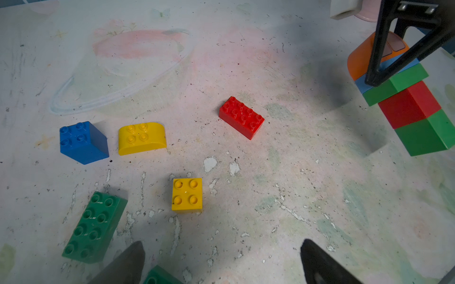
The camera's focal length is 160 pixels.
In the comparison of the yellow brick seen at column 141, row 137 and the green oblong brick seen at column 391, row 85, the gripper's nearest is the yellow brick.
Measured along the approach axis, the fingertips are short of the blue brick seen at column 83, row 141 by 10.8 centimetres.
The horizontal and vertical correction to target the blue brick seen at column 83, row 141 is 16.1 centimetres left and 1.5 centimetres up.
